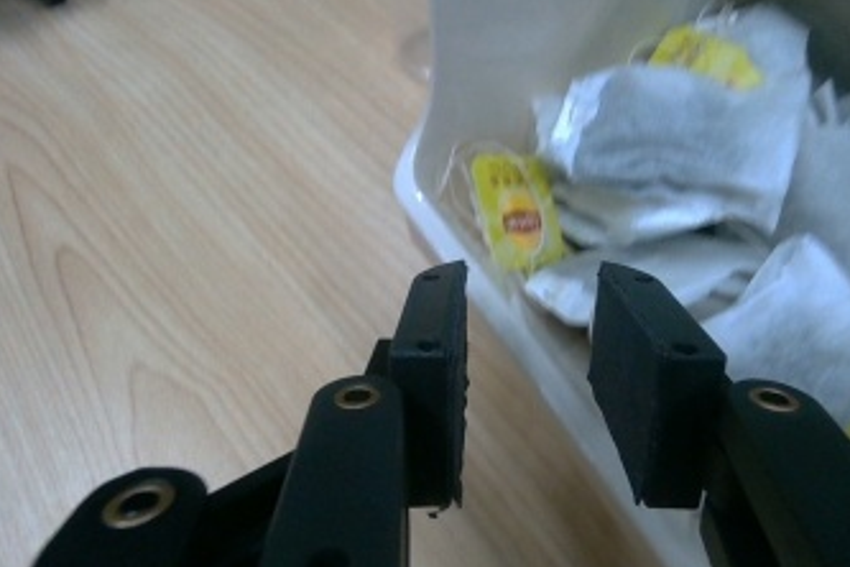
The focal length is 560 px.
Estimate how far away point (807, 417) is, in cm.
6.5
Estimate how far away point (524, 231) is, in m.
0.15
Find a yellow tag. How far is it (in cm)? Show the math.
Position in the image: (693, 49)
Opposite edges: (662, 43), (760, 71)
Size in the image = √((760 - 662)² + (71 - 43)²) = 102 px
Actual size ≈ 2.9 cm
Distance from the camera = focal length × actual size / size in the image = 560 × 2.9 / 102 = 15.9 cm
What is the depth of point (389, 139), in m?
0.23
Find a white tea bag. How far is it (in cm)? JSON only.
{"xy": [797, 338], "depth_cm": 11.8}
